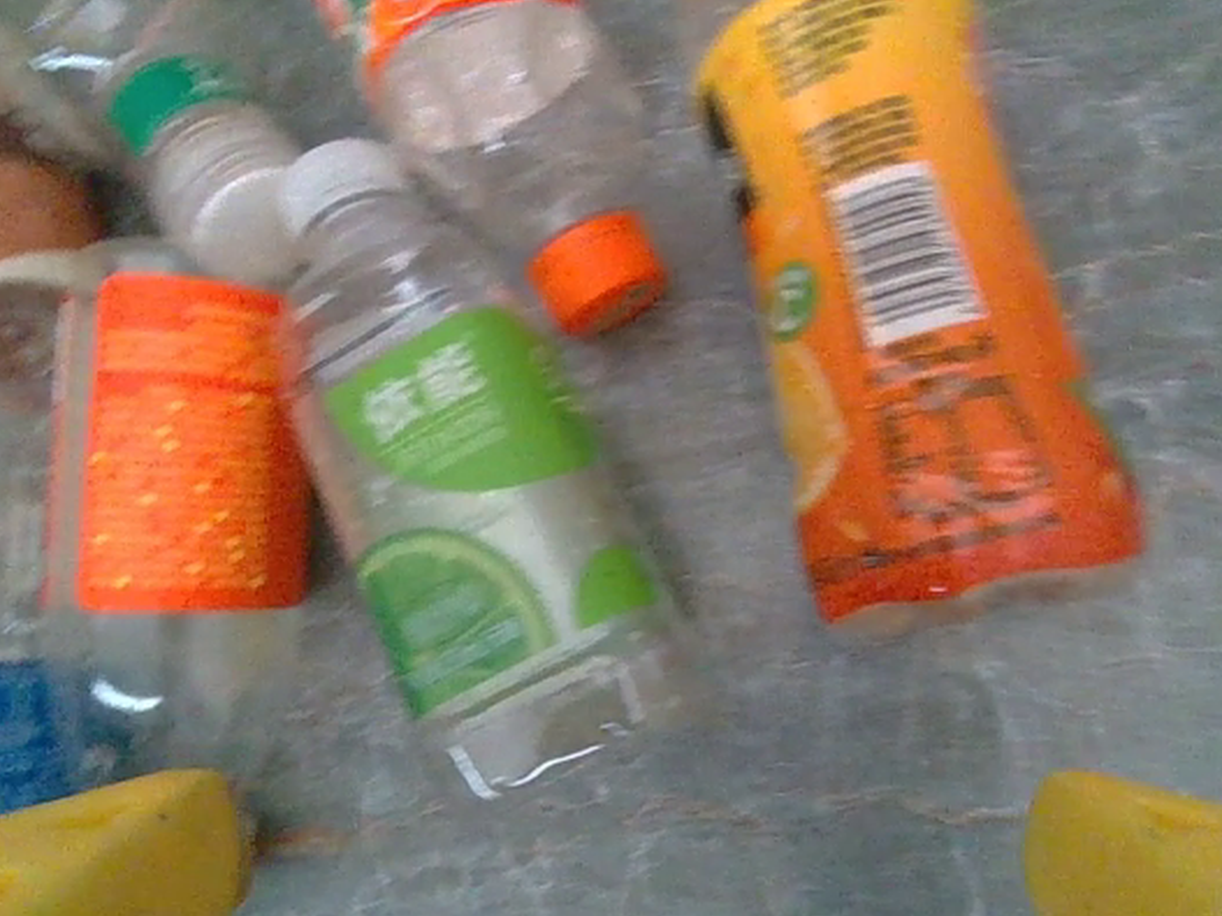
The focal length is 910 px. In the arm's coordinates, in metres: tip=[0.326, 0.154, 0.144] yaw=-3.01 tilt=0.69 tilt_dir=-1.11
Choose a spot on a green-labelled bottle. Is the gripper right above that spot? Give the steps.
Green-labelled bottle: at (478, 527)
Going straight down, the gripper lands at: (770, 721)
Error right in the picture ≈ -0.049 m
Error up in the picture ≈ 0.041 m
Picture right, in the arm's axes = (cos(yaw), sin(yaw)) = (cos(-3.01), sin(-3.01)) = (-0.991, -0.131)
Picture up, in the arm's axes = (-sin(yaw), cos(yaw)) = (0.131, -0.991)
Move = error right × picture right + error up × picture up = -0.049 × (-0.991, -0.131) + 0.041 × (0.131, -0.991) = (0.054, -0.034) m
Target = tip + move = (0.326, 0.154) + (0.054, -0.034) = (0.380, 0.120) m
Length of the move = √(0.054² + (-0.034)²) = 0.064 m
Lined up (within 0.02 m)? 0.064 ≥ 0.02, so no
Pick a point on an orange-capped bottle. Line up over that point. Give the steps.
Orange-capped bottle: at (490, 86)
Going straight down, the gripper lands at: (770, 721)
Error right in the picture ≈ -0.053 m
Error up in the picture ≈ 0.143 m
Picture right, in the arm's axes = (cos(yaw), sin(yaw)) = (cos(-3.01), sin(-3.01)) = (-0.991, -0.131)
Picture up, in the arm's axes = (-sin(yaw), cos(yaw)) = (0.131, -0.991)
Move = error right × picture right + error up × picture up = -0.053 × (-0.991, -0.131) + 0.143 × (0.131, -0.991) = (0.071, -0.135) m
Target = tip + move = (0.326, 0.154) + (0.071, -0.135) = (0.397, 0.019) m
Length of the move = √(0.071² + (-0.135)²) = 0.153 m
Lined up already (within 0.02 m)? 0.153 ≥ 0.02, so no
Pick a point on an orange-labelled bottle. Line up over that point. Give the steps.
Orange-labelled bottle: at (919, 318)
Going straight down, the gripper lands at: (770, 721)
Error right in the picture ≈ 0.036 m
Error up in the picture ≈ 0.074 m
Picture right, in the arm's axes = (cos(yaw), sin(yaw)) = (cos(-3.01), sin(-3.01)) = (-0.991, -0.131)
Picture up, in the arm's axes = (-sin(yaw), cos(yaw)) = (0.131, -0.991)
Move = error right × picture right + error up × picture up = 0.036 × (-0.991, -0.131) + 0.074 × (0.131, -0.991) = (-0.026, -0.078) m
Target = tip + move = (0.326, 0.154) + (-0.026, -0.078) = (0.300, 0.076) m
Length of the move = √((-0.026)² + (-0.078)²) = 0.082 m
Lined up already (within 0.02 m)? 0.082 ≥ 0.02, so no
